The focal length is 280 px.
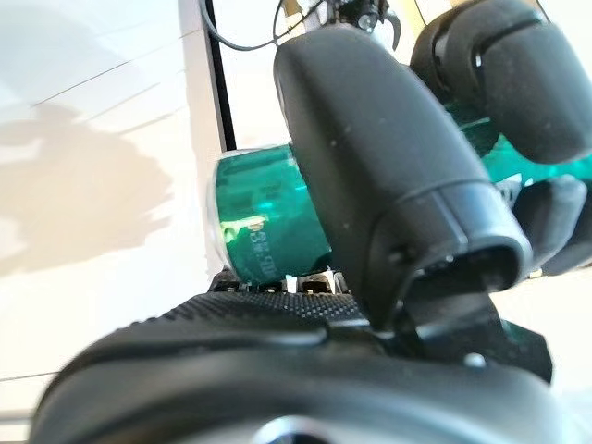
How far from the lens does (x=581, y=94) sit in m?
0.071

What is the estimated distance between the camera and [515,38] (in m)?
0.076

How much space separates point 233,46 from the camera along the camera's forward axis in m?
0.358

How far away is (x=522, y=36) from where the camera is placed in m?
0.075

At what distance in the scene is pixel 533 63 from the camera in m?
0.074
